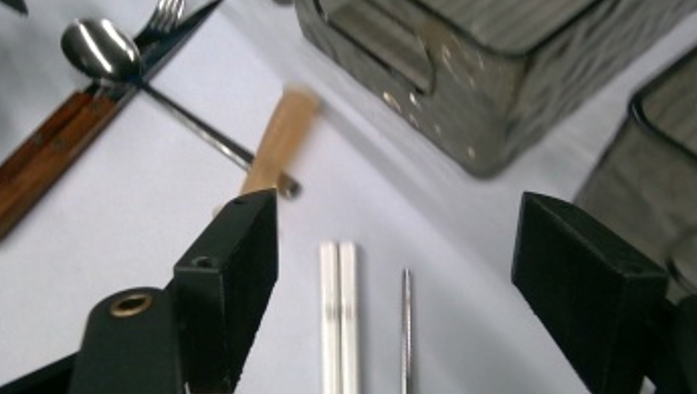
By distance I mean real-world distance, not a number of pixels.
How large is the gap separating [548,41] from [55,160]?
24.2 centimetres

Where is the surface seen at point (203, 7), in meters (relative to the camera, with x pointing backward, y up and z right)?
(-0.295, 0.129, -0.098)

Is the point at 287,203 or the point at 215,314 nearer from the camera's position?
the point at 215,314

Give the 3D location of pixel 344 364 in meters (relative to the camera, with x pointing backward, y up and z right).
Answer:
(-0.168, -0.064, -0.001)

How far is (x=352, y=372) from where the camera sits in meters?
0.17

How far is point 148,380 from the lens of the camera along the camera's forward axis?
5.2 cm

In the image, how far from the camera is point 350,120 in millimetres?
226

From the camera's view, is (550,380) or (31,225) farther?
(31,225)

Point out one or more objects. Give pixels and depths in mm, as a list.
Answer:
- chopsticks (340, 340): 173 mm

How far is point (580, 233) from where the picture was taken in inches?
3.08

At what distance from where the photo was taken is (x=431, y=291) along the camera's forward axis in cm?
17.6

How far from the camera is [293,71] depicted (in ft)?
0.82

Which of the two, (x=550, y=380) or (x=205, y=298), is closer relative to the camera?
(x=205, y=298)

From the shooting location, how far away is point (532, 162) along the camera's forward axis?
19.8 centimetres

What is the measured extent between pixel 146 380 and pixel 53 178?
0.747 feet

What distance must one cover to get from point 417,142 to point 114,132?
0.567 ft

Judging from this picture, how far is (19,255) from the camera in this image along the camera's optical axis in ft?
0.72

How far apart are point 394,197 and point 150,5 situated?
0.772ft
